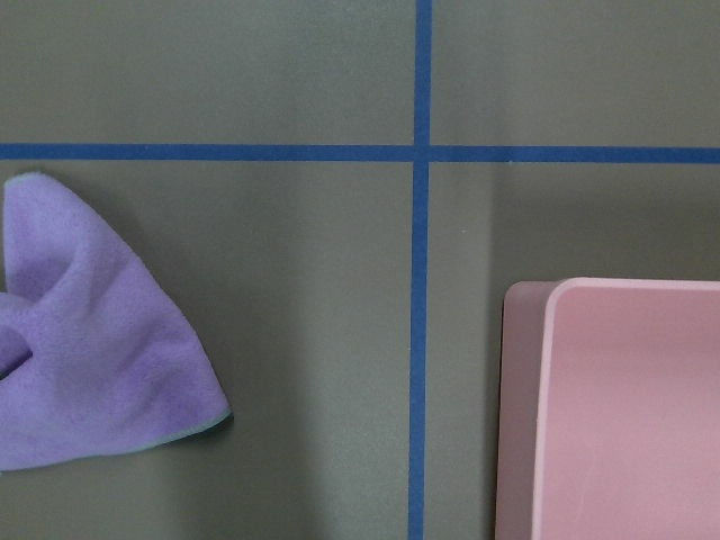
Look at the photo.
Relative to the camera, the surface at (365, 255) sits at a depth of 332mm.
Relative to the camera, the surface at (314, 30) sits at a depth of 325mm.
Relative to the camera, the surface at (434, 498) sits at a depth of 340mm.
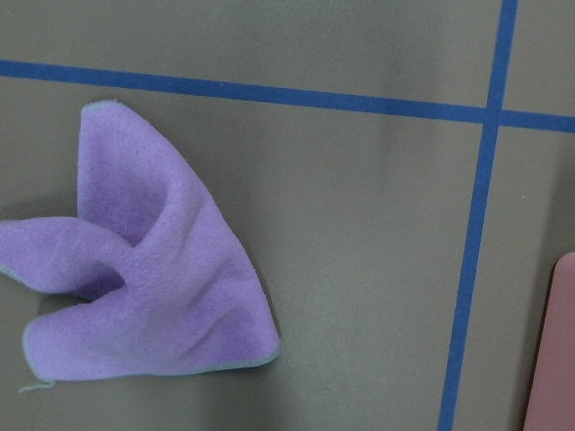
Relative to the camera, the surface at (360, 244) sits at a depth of 299mm.
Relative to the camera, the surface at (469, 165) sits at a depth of 292mm.
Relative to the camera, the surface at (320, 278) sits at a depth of 303mm.
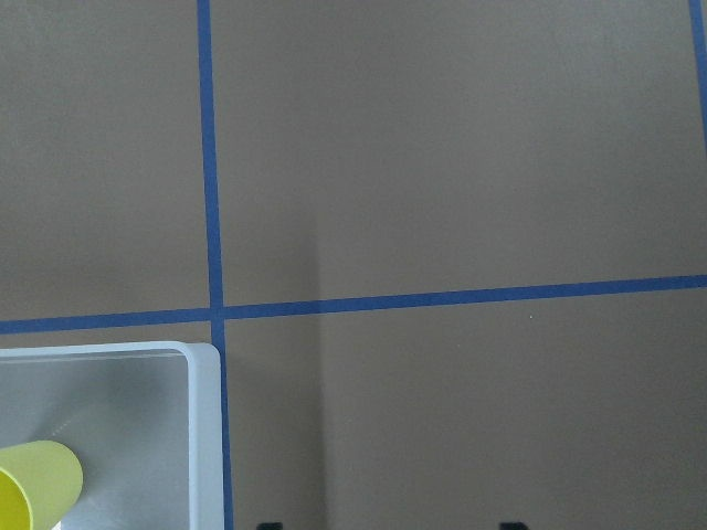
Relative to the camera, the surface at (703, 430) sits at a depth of 394mm.
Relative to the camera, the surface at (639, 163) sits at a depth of 408mm.
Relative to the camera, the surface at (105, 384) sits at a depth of 384mm.
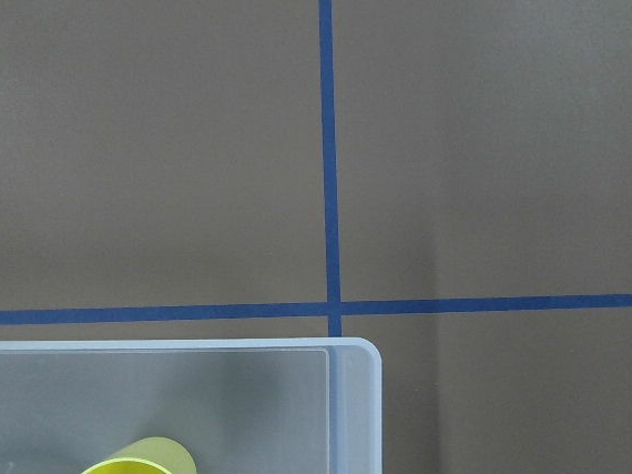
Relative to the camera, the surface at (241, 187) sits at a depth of 386mm.
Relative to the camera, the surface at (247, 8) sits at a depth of 401mm.
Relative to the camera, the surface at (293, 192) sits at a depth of 389mm.
